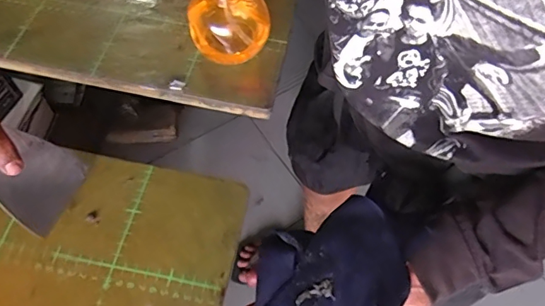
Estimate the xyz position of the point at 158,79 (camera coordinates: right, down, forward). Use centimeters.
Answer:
(-12.6, -8.4, 53.2)

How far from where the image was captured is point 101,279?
430mm

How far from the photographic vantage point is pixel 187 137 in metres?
1.471

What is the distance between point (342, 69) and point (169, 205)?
20.5 centimetres

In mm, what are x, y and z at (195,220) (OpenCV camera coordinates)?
(-70, 60, 456)

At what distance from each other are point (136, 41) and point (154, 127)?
0.891 meters

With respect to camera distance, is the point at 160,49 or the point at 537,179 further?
the point at 160,49

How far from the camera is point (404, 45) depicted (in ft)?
1.314

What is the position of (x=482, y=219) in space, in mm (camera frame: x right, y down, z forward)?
(179, 55, 416)

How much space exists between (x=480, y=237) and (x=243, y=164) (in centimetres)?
107.7

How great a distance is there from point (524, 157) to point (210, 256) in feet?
0.951

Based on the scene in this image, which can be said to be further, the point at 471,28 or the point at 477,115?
the point at 477,115

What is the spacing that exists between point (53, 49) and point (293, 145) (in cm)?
39.7

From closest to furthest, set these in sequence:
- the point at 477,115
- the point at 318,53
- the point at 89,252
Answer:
the point at 477,115 < the point at 89,252 < the point at 318,53

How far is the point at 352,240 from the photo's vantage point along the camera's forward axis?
44.2 cm

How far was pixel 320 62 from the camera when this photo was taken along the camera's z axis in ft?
2.103

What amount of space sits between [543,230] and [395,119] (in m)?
0.153

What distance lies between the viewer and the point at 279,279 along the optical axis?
46.3cm

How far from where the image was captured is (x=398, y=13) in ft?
1.222

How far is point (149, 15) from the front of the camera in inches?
22.49

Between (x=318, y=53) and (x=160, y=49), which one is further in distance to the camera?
(x=318, y=53)

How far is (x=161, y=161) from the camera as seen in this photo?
4.752 ft

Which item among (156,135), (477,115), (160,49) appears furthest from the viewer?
(156,135)
